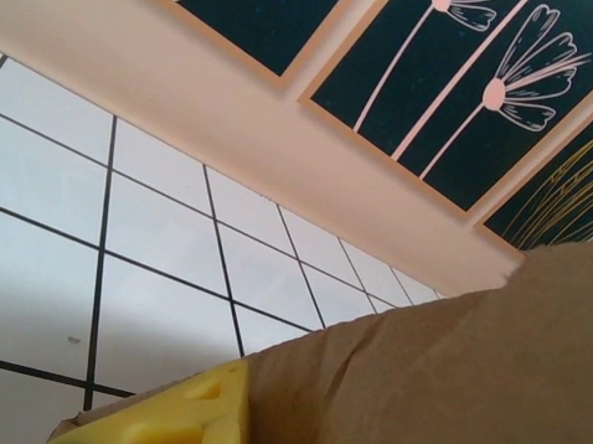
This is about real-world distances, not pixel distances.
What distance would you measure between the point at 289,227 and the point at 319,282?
82 mm

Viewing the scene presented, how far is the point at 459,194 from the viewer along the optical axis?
2.238ft

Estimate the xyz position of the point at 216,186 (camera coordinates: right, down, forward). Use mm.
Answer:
(-80, -35, 486)

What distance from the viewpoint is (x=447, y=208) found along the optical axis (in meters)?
0.693

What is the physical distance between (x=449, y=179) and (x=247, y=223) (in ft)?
1.055

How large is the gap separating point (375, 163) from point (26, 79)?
39.1cm

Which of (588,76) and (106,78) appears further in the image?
(588,76)

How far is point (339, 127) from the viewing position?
1.873 feet

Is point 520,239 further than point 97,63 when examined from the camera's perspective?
Yes

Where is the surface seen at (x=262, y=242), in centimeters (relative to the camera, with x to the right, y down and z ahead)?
(-3.2, 1.9, 46.1)

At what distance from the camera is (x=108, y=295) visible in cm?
27.6

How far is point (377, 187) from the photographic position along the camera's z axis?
0.638 m

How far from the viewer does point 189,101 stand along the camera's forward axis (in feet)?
1.656

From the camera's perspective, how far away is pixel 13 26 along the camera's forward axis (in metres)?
0.420

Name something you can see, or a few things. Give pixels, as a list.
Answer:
- smooth matte cardboard panel (480, 377)

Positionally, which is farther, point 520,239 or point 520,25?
point 520,239

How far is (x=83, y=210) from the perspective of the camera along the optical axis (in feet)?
1.039

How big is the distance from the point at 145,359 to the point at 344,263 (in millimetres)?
332
